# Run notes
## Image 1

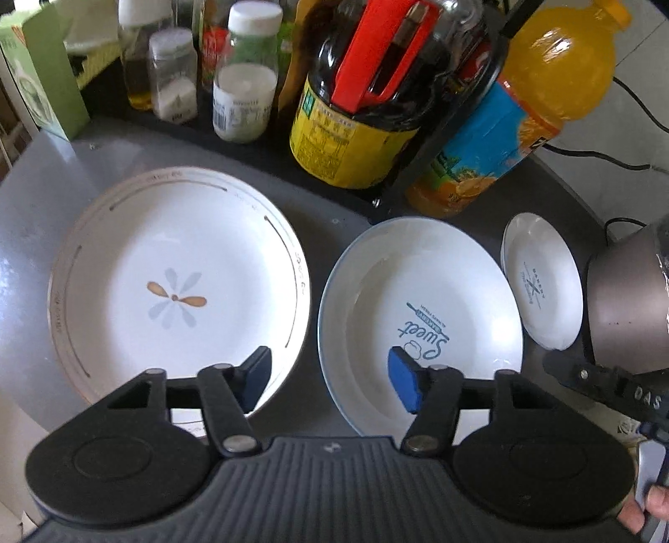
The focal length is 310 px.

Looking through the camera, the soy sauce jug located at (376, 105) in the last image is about 19 centimeters away.
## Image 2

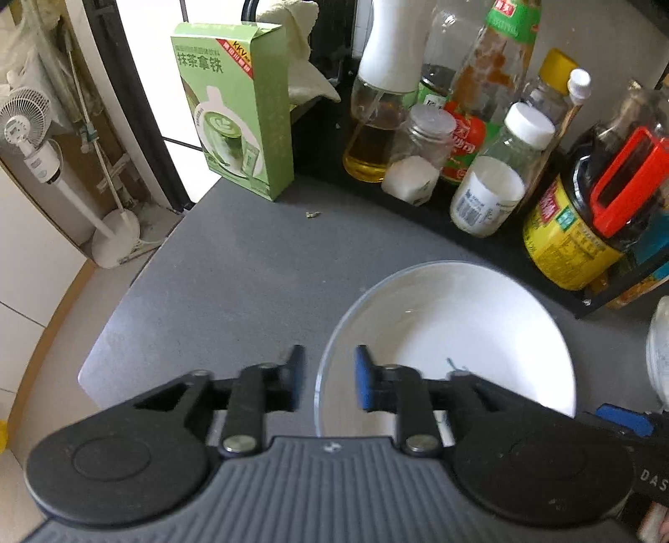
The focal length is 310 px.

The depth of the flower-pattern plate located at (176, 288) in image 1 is 22 centimeters.
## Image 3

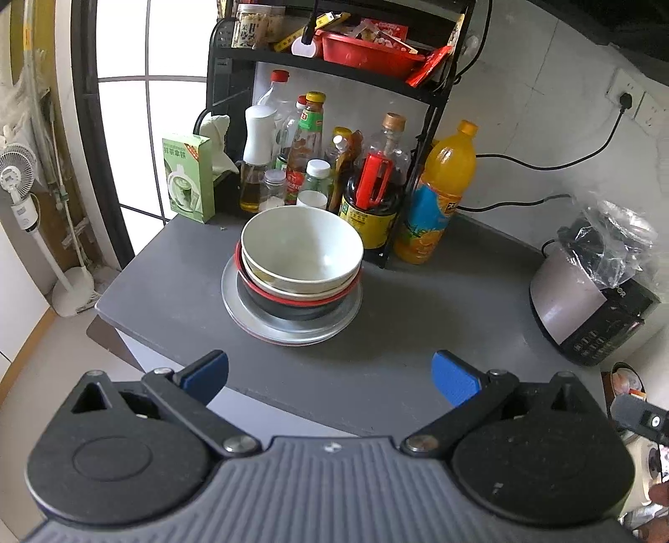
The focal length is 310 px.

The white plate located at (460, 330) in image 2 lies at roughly 24 centimeters from the camera.
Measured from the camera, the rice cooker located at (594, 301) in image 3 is 41 centimeters away.
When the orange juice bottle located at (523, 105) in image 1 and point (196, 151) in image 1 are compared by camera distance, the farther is point (196, 151) in image 1.
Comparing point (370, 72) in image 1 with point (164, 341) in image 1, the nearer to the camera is point (370, 72) in image 1.
